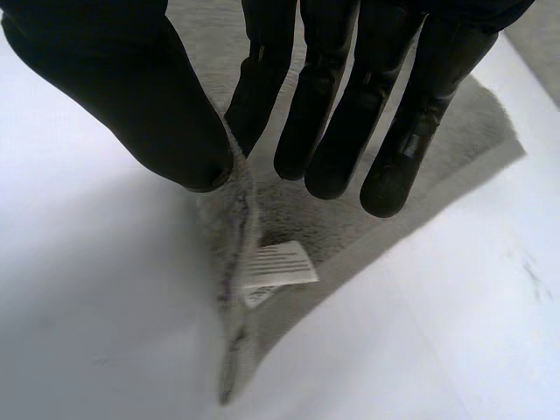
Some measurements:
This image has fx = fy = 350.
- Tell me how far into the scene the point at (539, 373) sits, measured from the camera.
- Approximately 24.8 centimeters.
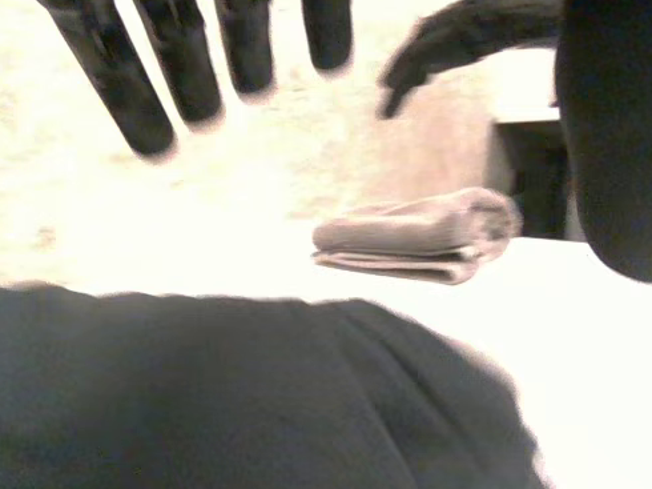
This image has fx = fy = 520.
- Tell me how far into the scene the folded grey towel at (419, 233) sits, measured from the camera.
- Approximately 58.5 centimeters.
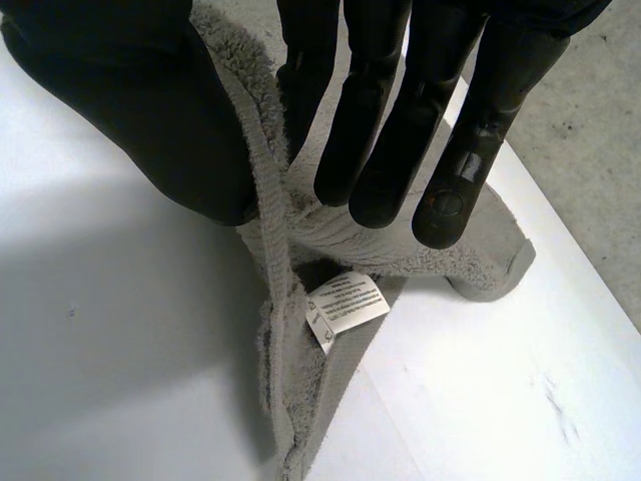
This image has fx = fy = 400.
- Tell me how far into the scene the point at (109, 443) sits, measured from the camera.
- Approximately 10.7 centimeters.
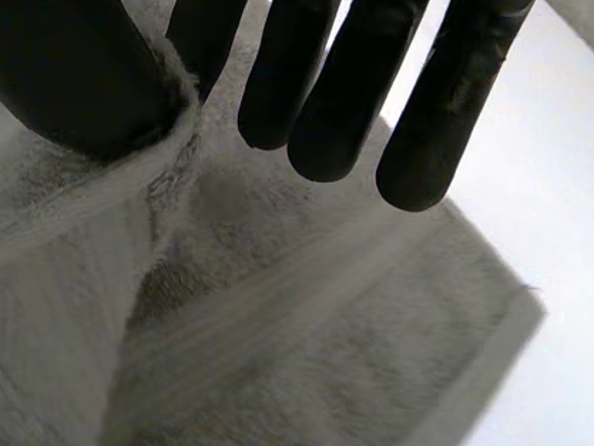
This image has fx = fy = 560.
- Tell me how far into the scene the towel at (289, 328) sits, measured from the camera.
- Approximately 22.3 centimeters.
